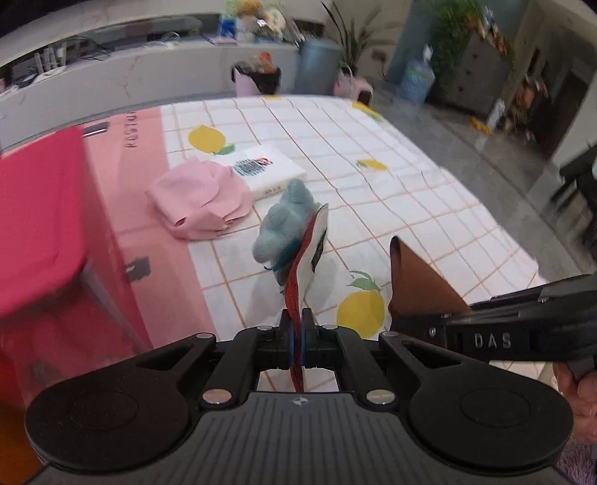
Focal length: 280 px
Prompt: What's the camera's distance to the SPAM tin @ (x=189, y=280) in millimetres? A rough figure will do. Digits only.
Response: No SPAM tin in view.

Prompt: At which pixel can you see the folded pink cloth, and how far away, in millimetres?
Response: (x=197, y=201), 218 mm

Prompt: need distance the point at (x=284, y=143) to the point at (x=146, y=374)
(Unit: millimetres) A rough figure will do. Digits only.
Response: 315

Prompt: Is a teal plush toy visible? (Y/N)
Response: Y.

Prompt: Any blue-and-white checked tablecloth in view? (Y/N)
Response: N.

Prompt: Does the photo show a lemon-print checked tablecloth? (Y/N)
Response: Y.

